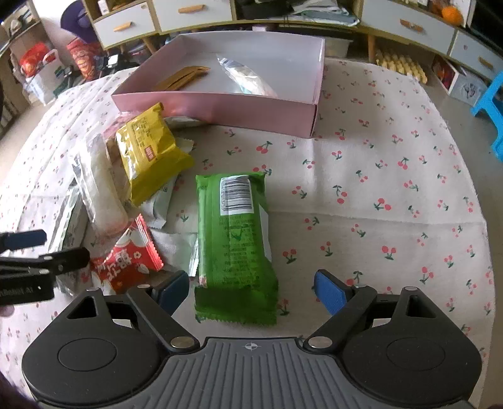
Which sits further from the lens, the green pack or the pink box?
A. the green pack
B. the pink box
B
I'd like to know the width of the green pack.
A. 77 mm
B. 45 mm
B
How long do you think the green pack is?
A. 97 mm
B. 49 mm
A
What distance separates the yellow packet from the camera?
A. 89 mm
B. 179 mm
B
